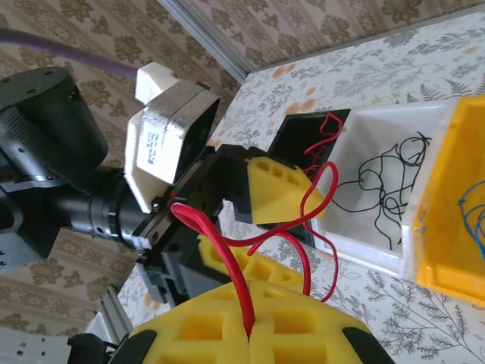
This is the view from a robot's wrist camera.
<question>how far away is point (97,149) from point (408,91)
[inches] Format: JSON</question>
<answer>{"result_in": 17.0}</answer>
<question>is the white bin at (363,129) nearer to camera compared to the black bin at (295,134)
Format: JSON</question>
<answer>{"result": true}</answer>
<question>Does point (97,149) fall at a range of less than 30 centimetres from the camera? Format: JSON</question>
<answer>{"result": true}</answer>
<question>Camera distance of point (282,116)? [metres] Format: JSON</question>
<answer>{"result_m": 0.631}</answer>
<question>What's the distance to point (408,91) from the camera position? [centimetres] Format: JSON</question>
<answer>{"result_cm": 43.5}</answer>
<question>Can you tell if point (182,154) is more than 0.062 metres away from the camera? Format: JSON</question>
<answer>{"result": true}</answer>
